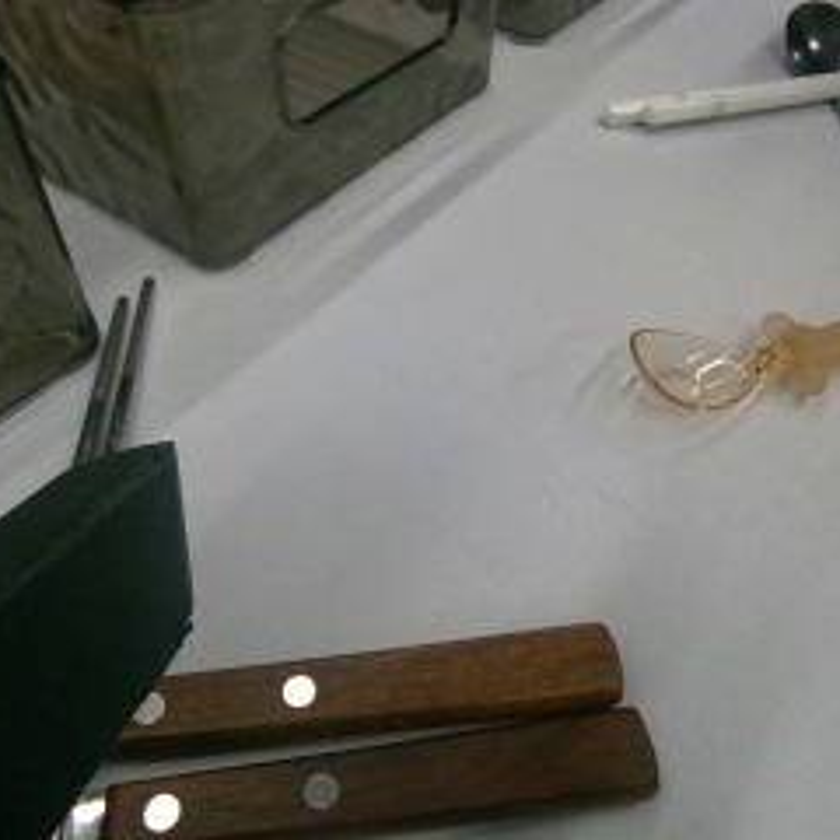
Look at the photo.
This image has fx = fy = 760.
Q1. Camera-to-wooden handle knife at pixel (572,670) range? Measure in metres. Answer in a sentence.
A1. From the viewpoint of this photo, the wooden handle knife at pixel (572,670) is 0.146m away.

